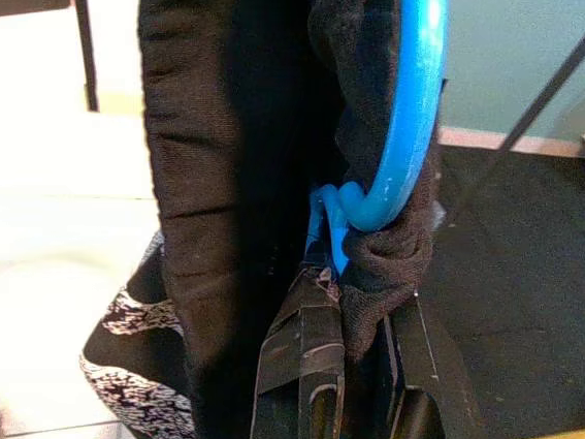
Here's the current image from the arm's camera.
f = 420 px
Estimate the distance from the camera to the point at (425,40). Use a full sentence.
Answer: From the viewpoint of this photo, the point at (425,40) is 0.060 m away.
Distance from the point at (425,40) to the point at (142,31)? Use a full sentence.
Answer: A straight line from the point at (142,31) to the point at (425,40) would be 0.079 m long.
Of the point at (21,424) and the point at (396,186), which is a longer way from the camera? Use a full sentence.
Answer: Comparing the point at (396,186) and the point at (21,424), the more distant object is the point at (21,424).
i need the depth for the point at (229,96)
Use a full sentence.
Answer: Looking through the camera, the point at (229,96) is about 0.115 m away.
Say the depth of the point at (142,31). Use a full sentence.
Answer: The camera depth at the point at (142,31) is 0.107 m.
